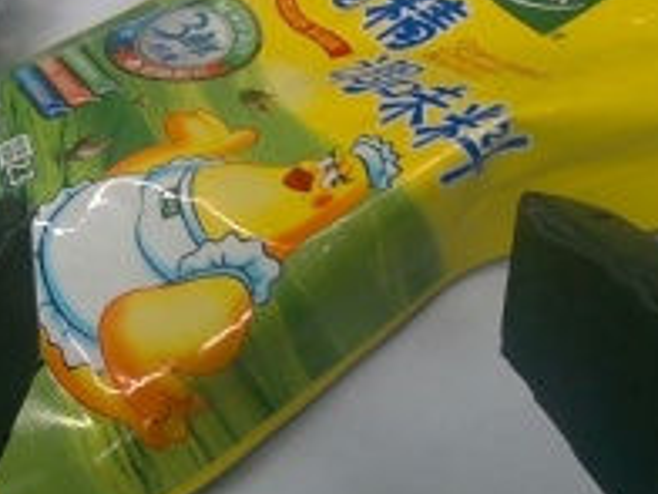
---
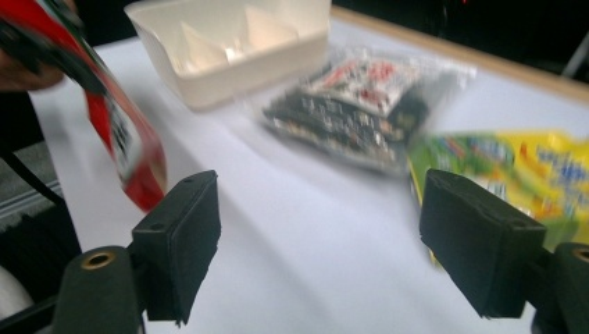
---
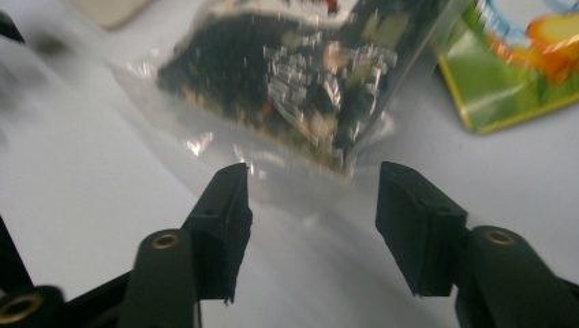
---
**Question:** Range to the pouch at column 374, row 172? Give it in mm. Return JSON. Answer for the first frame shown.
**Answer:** {"estimate_mm": 143}

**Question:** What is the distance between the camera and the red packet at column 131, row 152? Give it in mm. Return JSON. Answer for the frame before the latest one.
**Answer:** {"estimate_mm": 192}

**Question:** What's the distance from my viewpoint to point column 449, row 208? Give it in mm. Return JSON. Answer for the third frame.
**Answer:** {"estimate_mm": 69}

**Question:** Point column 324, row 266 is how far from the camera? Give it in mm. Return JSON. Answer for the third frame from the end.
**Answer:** {"estimate_mm": 136}

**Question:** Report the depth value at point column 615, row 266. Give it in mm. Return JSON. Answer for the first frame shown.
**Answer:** {"estimate_mm": 82}

